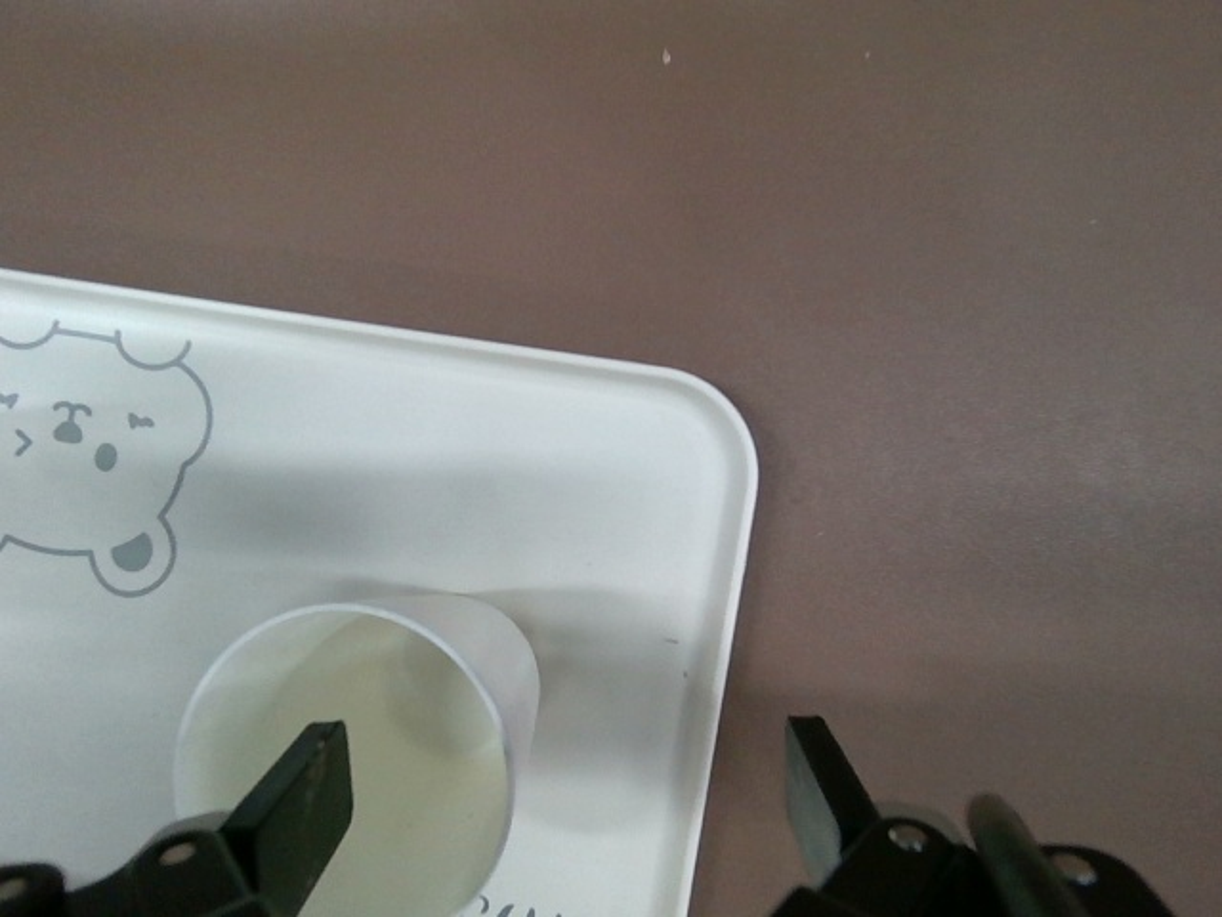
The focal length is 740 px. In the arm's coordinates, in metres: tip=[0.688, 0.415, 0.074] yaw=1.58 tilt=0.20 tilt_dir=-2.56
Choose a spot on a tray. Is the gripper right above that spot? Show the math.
Tray: at (222, 467)
Where the gripper would land: (605, 659)
Error right in the picture ≈ -0.131 m
Error up in the picture ≈ 0.064 m
Picture right, in the arm's axes = (cos(yaw), sin(yaw)) = (cos(1.58), sin(1.58)) = (-0.009, 1.000)
Picture up, in the arm's axes = (-sin(yaw), cos(yaw)) = (-1.000, -0.009)
Move = error right × picture right + error up × picture up = -0.131 × (-0.009, 1.000) + 0.064 × (-1.000, -0.009) = (-0.063, -0.132) m
New position = tip + move = (0.688, 0.415) + (-0.063, -0.132) = (0.625, 0.283) m
Distance to move = √((-0.063)² + (-0.132)²) = 0.146 m
Lined up (within 0.02 m)? 0.146 ≥ 0.02, so no
